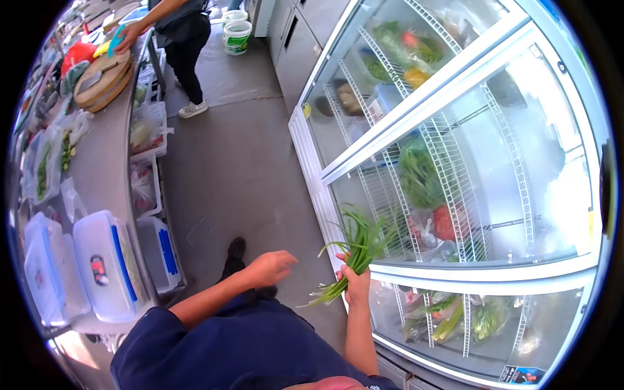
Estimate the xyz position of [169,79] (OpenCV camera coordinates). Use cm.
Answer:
(-141.2, -109.9, 140.7)

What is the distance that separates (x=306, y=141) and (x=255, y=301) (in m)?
1.089

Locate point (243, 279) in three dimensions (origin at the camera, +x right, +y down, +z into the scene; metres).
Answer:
(-0.150, 0.202, 0.399)

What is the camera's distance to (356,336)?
1.318 ft

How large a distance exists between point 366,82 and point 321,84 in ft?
1.269

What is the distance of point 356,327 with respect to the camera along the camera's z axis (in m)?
0.418

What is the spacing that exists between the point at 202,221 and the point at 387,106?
54.94 inches

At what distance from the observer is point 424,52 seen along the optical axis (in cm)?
62.2

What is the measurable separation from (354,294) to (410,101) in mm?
603

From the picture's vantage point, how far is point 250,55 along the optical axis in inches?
69.30

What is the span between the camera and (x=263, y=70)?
5.971 ft

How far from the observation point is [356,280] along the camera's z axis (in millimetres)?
451

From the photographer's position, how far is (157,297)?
20.08 inches

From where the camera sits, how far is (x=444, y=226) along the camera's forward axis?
79.4cm

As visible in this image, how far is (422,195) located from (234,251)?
3.825 ft

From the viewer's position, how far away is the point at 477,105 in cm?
63.8

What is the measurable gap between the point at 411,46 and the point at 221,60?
6.215 feet

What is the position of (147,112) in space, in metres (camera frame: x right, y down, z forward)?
(-1.039, -0.489, 0.881)
